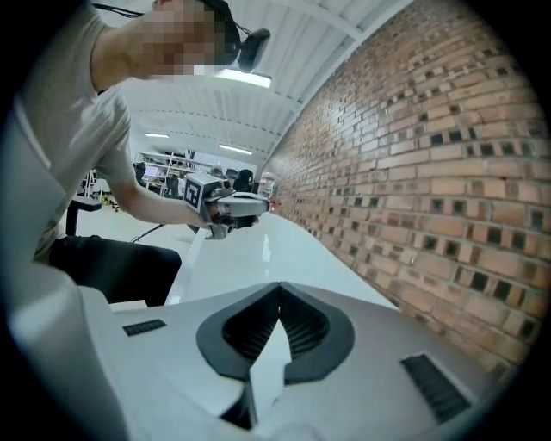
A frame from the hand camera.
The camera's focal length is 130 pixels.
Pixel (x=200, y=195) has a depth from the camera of 223 mm.
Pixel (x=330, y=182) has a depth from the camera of 834 mm.
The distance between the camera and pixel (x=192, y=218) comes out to 274 mm.
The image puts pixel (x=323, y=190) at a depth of 901 mm.
